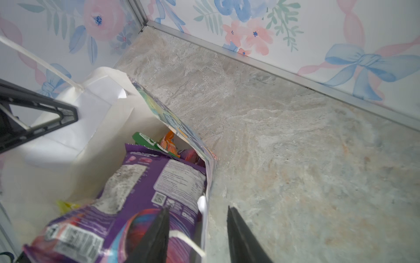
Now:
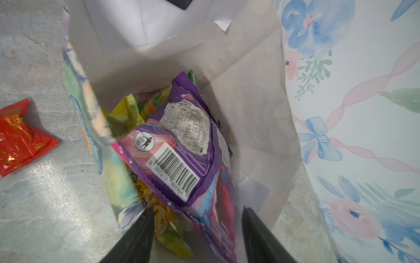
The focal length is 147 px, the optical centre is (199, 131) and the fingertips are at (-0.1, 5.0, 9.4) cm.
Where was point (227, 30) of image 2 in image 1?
[128, 93]
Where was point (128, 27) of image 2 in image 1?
[60, 154]
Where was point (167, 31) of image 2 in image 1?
[85, 134]
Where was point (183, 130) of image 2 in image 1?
[113, 195]
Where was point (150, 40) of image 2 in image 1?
[80, 148]
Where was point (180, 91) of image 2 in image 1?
[128, 157]
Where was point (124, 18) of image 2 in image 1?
[52, 151]
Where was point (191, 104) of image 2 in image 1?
[128, 165]
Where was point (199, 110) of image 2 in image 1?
[134, 166]
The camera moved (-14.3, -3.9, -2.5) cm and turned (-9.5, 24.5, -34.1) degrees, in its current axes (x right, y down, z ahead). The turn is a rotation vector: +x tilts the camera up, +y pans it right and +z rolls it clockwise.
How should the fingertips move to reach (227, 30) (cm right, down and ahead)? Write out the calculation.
Same point in image 1: (128, 93)
Lens distortion: small
With the camera's turn undone = (128, 93) rotated by (9.5, -24.5, 34.1) degrees = (80, -26)
Shift in x = 80 - 227 = -147 px
Pixels from centre = 80 - 199 = -119 px
Depth = (focal length * move right - pixels from centre * move ahead) / shift = (147 * (-14.3) - (-119) * (-2.5)) / (-147) = (-2102.1 - 297.5) / (-147) = -2399.6 / (-147) = 16.3 cm
Right of the camera ~ 3.2 cm
Down from the camera ~ -10.5 cm
Offset = (right, down, depth) - fingertips = (3.2, -10.5, 16.3) - (-0.1, 5.0, 9.4) = (3.3, -15.5, 6.9) cm
Between the fingers? no
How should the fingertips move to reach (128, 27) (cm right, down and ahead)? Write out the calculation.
Same point in image 1: (60, 154)
Lens distortion: small
With the camera's turn undone = (60, 154) rotated by (9.5, -24.5, 34.1) degrees = (-140, -55)
Shift in x = -140 - 128 = -268 px
Pixels from centre = -140 - 199 = -339 px
Depth = (focal length * move right - pixels from centre * move ahead) / shift = (147 * (-14.3) - (-339) * (-2.5)) / (-268) = (-2102.1 - 847.5) / (-268) = -2949.6 / (-268) = 11.0 cm
Right of the camera ~ -5.2 cm
Down from the camera ~ -7.3 cm
Offset = (right, down, depth) - fingertips = (-5.2, -7.3, 11.0) - (-0.1, 5.0, 9.4) = (-5.1, -12.3, 1.6) cm
Between the fingers? no
